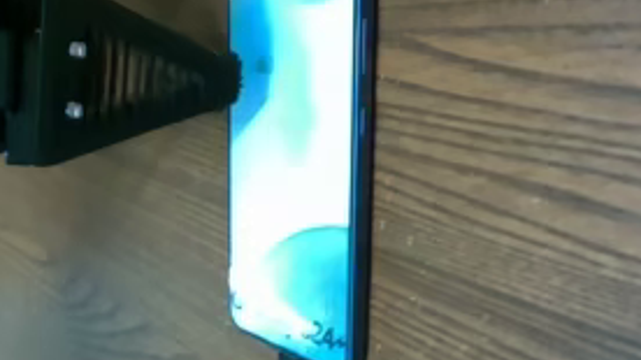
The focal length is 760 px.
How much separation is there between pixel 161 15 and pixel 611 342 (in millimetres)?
247

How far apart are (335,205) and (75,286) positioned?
0.254 meters

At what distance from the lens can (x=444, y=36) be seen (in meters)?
0.248

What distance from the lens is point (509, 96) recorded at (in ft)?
0.767

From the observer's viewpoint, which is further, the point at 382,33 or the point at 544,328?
the point at 382,33

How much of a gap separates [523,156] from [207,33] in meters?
0.162

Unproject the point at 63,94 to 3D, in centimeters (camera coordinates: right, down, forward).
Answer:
(-8.9, -3.0, 25.2)

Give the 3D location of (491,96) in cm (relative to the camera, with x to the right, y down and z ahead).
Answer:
(4.9, -2.4, 23.8)

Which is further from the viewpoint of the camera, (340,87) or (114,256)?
(114,256)

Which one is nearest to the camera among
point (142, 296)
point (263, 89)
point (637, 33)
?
point (637, 33)

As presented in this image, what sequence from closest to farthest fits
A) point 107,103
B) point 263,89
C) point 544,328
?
point 544,328
point 107,103
point 263,89

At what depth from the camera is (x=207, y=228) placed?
35.1cm

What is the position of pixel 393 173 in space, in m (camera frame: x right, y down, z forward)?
(0.023, -0.002, 0.268)

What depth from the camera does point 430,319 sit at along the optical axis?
0.261 metres

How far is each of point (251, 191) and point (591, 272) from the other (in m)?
0.137

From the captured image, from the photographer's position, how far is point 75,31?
0.815 feet

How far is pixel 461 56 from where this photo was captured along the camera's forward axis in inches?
9.61

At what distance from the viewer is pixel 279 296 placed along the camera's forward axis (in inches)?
11.90

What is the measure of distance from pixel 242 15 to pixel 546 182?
0.457 feet

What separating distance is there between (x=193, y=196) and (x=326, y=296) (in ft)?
0.337

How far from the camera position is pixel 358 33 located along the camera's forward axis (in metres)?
0.263

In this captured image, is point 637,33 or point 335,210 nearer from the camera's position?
point 637,33

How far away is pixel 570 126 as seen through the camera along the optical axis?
0.221 meters
